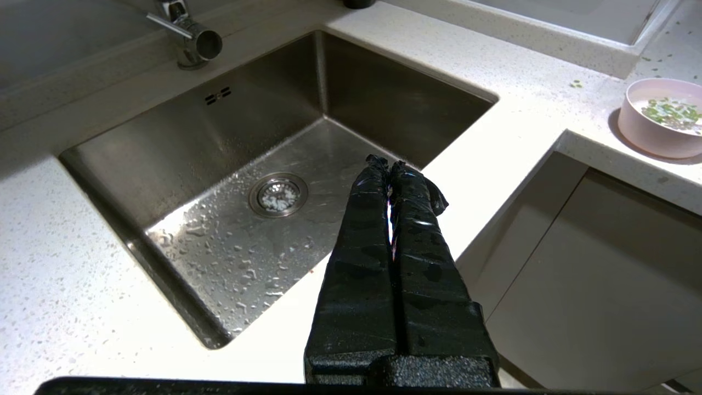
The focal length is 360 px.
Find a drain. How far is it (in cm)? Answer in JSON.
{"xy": [278, 191], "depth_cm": 70.6}
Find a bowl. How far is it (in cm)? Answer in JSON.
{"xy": [669, 141], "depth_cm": 41.3}
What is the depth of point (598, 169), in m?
0.479
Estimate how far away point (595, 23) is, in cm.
54.5
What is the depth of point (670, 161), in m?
0.432
